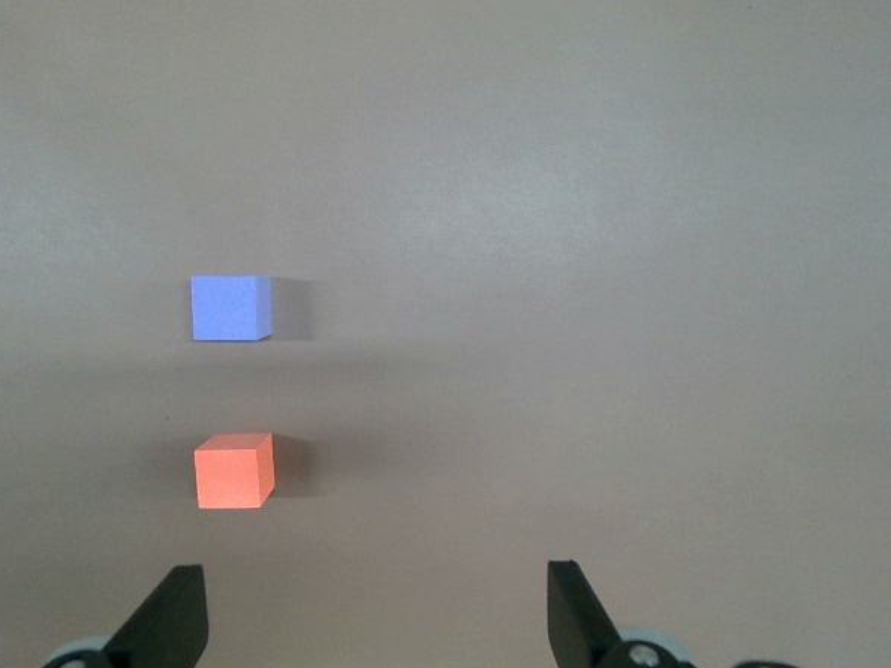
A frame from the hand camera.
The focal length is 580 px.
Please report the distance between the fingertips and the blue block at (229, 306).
The gap between the jaw tips and the blue block at (229, 306) is about 42.2 centimetres.
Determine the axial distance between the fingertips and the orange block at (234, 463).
In the gripper's forward direction, the gap from the tips to the orange block at (234, 463) measures 39.3 centimetres.
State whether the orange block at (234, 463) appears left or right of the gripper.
The orange block at (234, 463) lies to the gripper's left.
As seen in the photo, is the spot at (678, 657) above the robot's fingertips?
No.
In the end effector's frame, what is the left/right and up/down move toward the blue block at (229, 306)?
The in-plane displacement from the gripper axis to the blue block at (229, 306) amounts to 15.8 centimetres left and 6.7 centimetres up.
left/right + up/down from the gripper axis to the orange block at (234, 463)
Aligning the claw with the orange block at (234, 463) in the gripper's frame takes 16.2 centimetres left and 8.5 centimetres down.
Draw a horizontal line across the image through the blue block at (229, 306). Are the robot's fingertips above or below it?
The robot's fingertips appear below the blue block at (229, 306) in the image.
